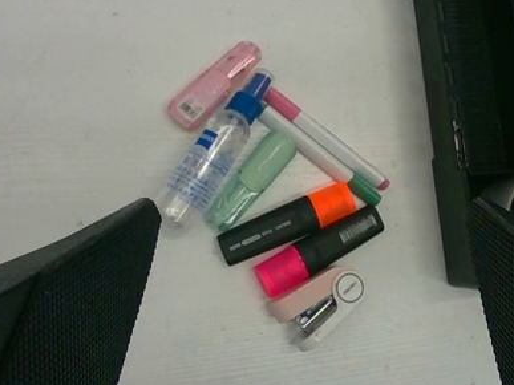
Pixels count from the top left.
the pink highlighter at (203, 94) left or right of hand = left
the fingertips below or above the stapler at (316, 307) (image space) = above
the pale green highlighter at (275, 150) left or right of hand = left
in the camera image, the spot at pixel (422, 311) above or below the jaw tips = below
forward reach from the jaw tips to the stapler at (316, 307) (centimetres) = 8
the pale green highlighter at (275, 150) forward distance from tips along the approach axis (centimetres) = 18
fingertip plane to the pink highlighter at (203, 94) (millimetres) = 200
